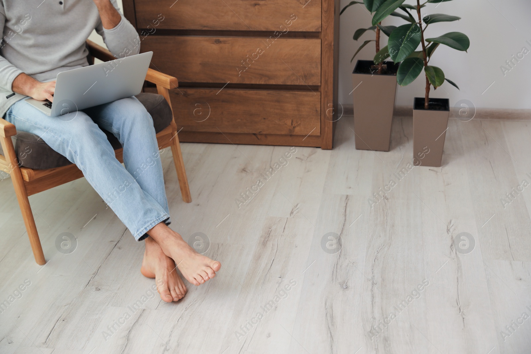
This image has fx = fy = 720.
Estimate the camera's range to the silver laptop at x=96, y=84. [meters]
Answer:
~2.186 m.
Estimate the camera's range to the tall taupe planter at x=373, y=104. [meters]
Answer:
~2.810 m.
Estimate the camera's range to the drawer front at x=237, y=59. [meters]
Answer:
~2.833 m.
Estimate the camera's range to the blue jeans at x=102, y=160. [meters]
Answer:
~2.164 m.
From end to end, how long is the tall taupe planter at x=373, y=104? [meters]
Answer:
~0.341 m.
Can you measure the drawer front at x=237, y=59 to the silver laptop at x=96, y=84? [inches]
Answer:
~30.8 in.
